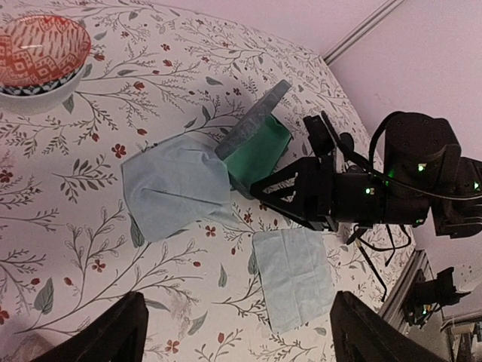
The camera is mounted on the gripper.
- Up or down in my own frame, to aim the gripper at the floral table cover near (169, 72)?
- Up.
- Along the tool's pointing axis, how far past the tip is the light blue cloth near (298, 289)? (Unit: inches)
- 6.3 inches.
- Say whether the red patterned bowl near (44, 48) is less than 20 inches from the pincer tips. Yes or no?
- Yes.
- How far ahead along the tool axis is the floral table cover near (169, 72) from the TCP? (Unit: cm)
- 32.2 centimeters.
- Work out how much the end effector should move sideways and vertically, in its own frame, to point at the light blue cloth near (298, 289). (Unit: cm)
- Right 8.0 centimeters; down 18.6 centimeters.
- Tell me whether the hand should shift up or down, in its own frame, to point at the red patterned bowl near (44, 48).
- Up.
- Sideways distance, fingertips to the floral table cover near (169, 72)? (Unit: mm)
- Left 104 millimeters.
